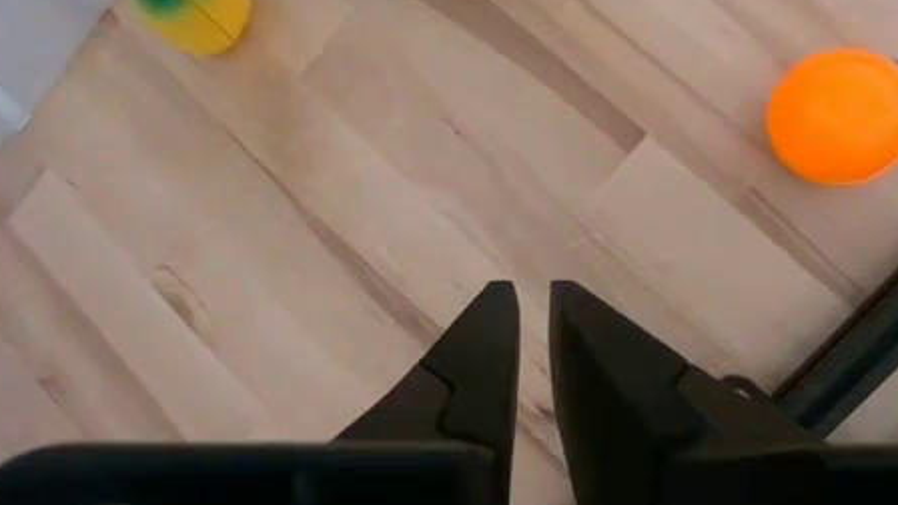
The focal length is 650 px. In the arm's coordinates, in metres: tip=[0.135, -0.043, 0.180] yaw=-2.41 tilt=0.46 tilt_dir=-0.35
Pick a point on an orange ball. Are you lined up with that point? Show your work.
Orange ball: at (840, 107)
Spot straight below the gripper: (600, 254)
Gap right in the picture ≈ 0.093 m
Gap up in the picture ≈ 0.059 m
Picture right, in the arm's axes = (cos(yaw), sin(yaw)) = (cos(-2.41), sin(-2.41)) = (-0.744, -0.668)
Picture up, in the arm's axes = (-sin(yaw), cos(yaw)) = (0.668, -0.744)
Move = gap right × picture right + gap up × picture up = 0.093 × (-0.744, -0.668) + 0.059 × (0.668, -0.744) = (-0.030, -0.106) m
Target = tip + move = (0.135, -0.043) + (-0.030, -0.106) = (0.105, -0.149) m
Distance to move = √((-0.030)² + (-0.106)²) = 0.110 m
Lined up (within 0.02 m)? 0.110 ≥ 0.02, so no
